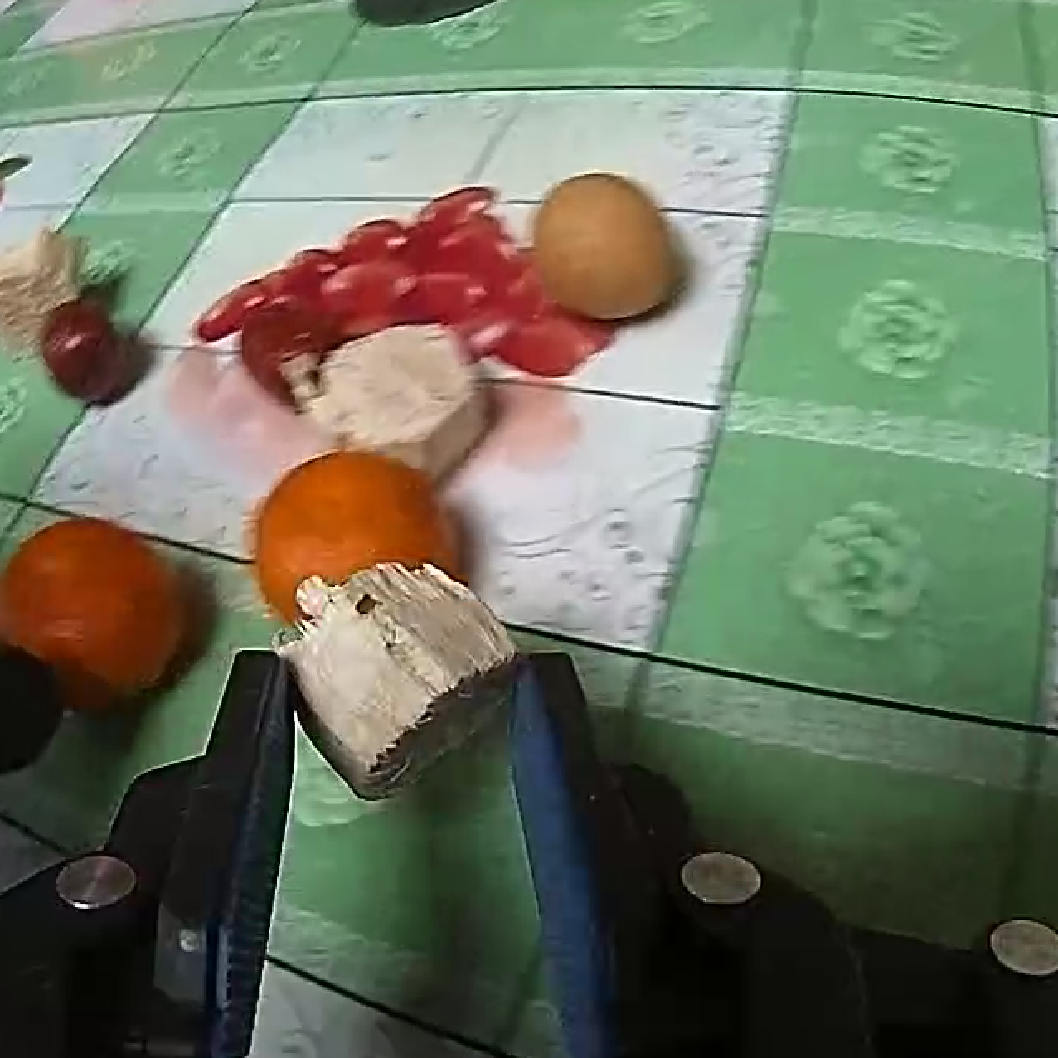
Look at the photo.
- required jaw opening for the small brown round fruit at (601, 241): 2.4 centimetres
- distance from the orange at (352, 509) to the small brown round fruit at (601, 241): 6.5 centimetres
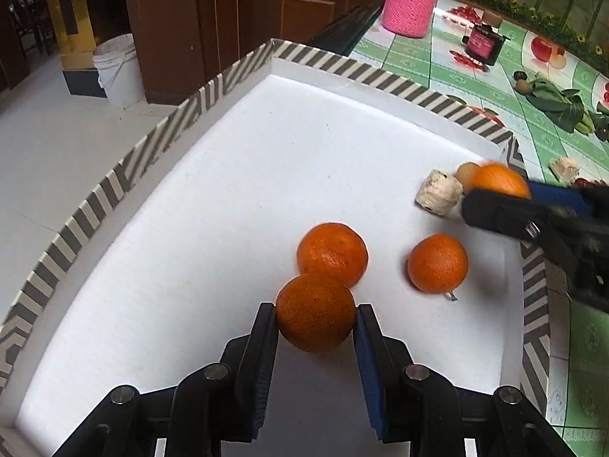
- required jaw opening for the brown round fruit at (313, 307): 2.9 centimetres
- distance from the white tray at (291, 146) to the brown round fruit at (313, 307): 13.0 centimetres
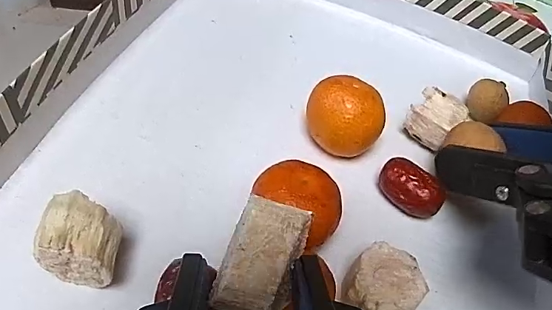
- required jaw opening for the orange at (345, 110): 3.2 centimetres
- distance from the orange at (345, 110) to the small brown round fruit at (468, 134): 5.2 centimetres
